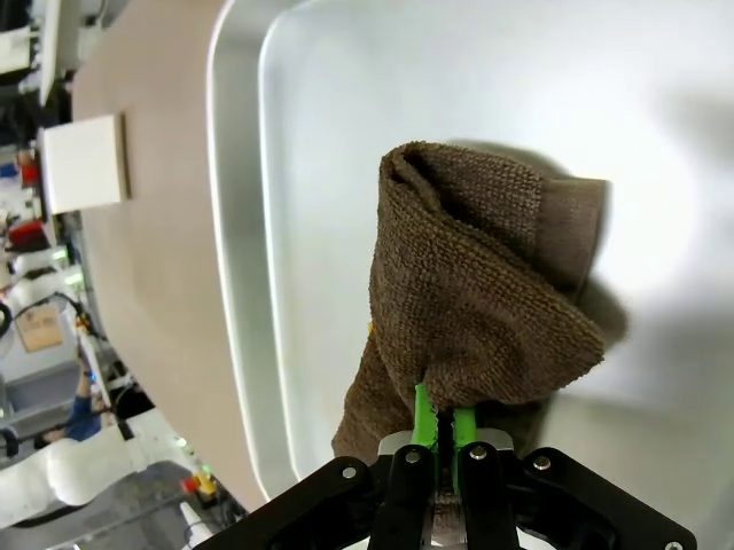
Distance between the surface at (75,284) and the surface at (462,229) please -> About 2246 millimeters
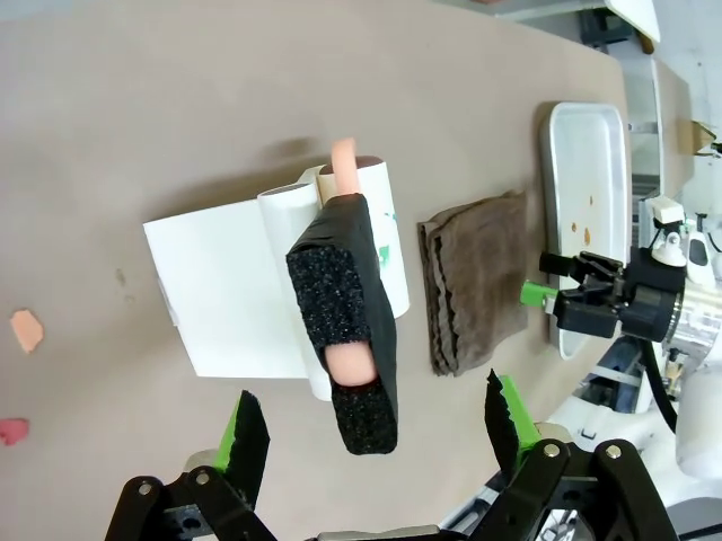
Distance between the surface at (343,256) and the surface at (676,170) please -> About 2346 millimeters
